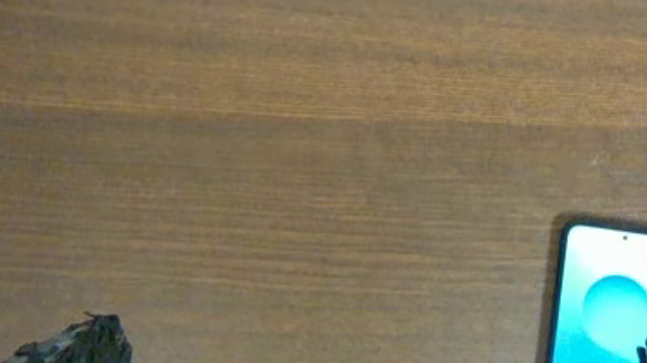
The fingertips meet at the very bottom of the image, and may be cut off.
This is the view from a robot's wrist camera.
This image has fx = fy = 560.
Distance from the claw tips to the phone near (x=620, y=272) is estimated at 28.8 cm.
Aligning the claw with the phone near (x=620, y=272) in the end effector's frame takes 13.9 cm right and 14.3 cm down.
